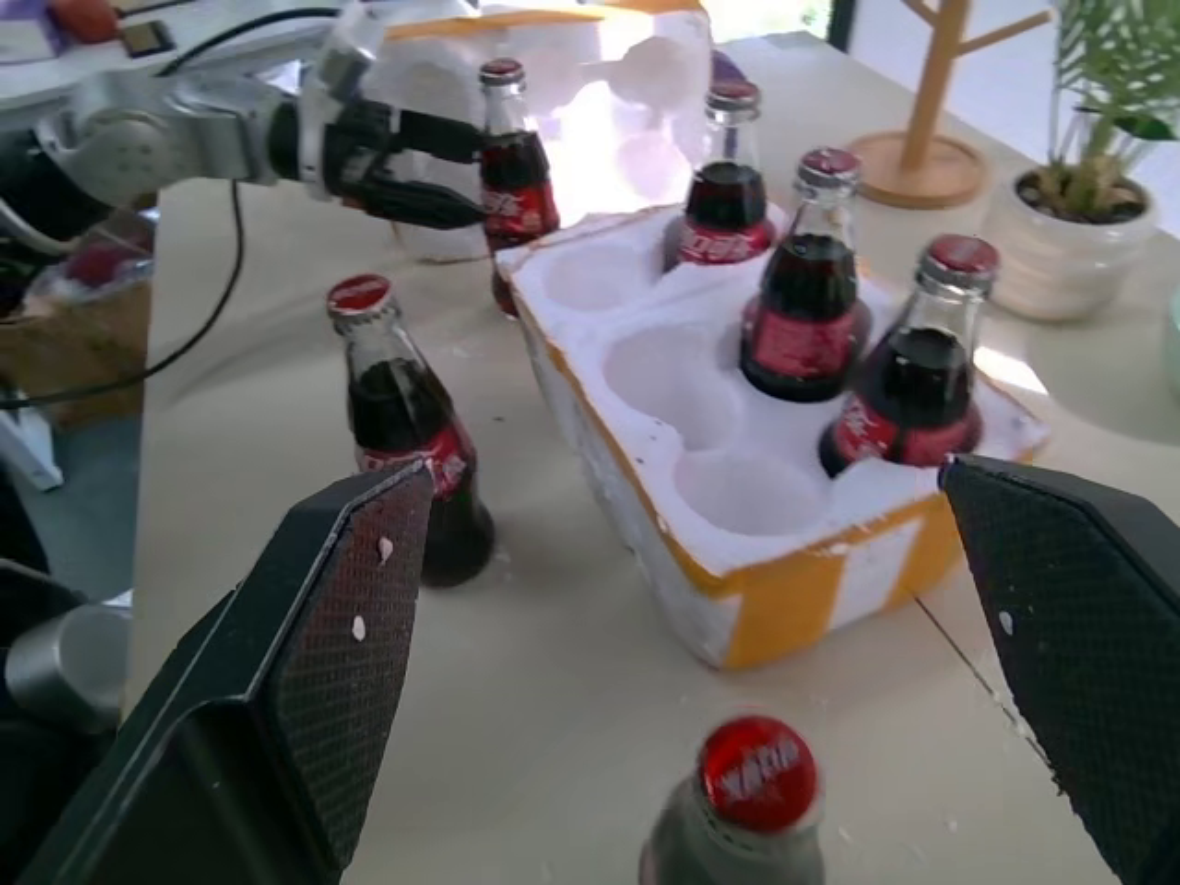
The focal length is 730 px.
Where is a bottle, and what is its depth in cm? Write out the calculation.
Location: (402, 419)
Endpoints: (356, 453), (452, 408)
Size in pixels = √((452 - 356)² + (453 - 408)²) = 106 px
Real size ≈ 4.8 cm
Distance from the camera = focal length · real size / size in pixels = 730 · 4.8 / 106 = 33.1 cm
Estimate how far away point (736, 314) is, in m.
0.39
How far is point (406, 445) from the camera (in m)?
0.32
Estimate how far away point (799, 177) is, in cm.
32.1
